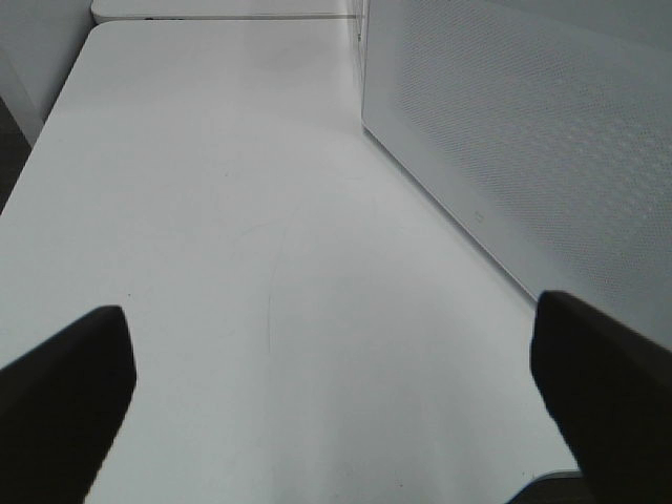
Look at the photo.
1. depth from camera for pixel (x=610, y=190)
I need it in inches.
12.2
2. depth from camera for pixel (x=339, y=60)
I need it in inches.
25.2
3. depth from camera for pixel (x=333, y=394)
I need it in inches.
14.3
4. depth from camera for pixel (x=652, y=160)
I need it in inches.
10.9
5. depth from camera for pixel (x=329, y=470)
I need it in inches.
13.0
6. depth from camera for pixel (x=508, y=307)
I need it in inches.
16.1
